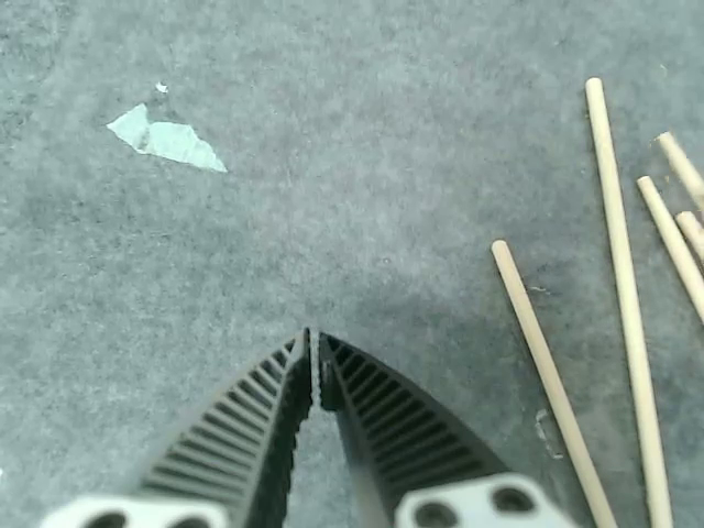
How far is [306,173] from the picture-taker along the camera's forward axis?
0.160m

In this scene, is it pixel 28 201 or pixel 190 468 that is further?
pixel 28 201

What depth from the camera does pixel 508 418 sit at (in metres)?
0.152

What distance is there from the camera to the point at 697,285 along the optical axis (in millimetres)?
153

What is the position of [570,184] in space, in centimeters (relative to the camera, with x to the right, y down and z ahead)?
(7.4, -2.5, 16.3)

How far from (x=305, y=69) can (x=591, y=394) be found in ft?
0.449

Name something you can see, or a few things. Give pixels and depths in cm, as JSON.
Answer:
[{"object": "paper scrap", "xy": [164, 136], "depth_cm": 15.8}]

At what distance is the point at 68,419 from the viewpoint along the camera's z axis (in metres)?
0.146

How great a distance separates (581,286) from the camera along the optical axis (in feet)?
0.518

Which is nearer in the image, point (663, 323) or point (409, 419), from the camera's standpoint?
point (409, 419)

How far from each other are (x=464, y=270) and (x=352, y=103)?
6.5 cm

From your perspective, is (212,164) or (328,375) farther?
(212,164)

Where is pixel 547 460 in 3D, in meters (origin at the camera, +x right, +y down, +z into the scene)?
(0.062, 0.060, 0.151)

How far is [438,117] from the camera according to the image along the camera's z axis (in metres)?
0.165

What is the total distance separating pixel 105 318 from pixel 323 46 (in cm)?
11.1

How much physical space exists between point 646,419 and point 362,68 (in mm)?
141

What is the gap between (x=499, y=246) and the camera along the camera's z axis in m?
0.157

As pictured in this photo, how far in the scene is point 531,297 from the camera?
0.515 feet
